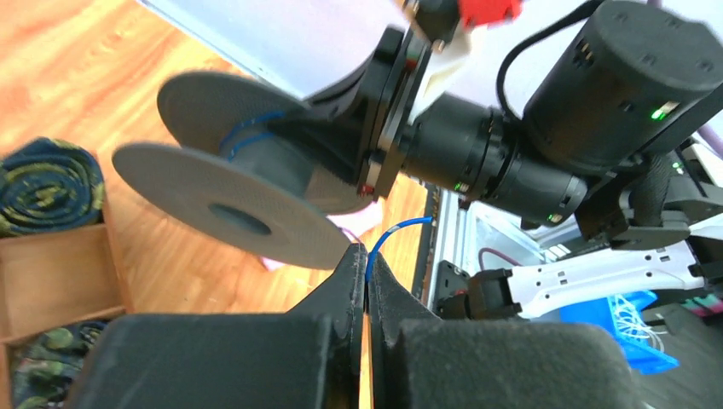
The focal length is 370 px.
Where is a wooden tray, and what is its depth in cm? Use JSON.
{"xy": [64, 285], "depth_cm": 35.7}
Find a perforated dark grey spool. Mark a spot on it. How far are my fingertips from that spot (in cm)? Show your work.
Where the fingertips would meet: pixel (366, 254), depth ≈ 14.9 cm
Perforated dark grey spool: pixel (219, 196), depth ≈ 26.0 cm
Forward = object depth - fingertip depth = 26.0 - 14.9 = 11.1 cm
Right of the fingertips ≈ -10.5 cm
Down from the fingertips ≈ -2.7 cm
Total distance = √(forward² + right² + down²) = √(11.1² + (-10.5)² + (-2.7)²) = 15.5 cm
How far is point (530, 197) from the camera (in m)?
0.211
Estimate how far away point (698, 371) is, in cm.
280.5
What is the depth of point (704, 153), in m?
0.242
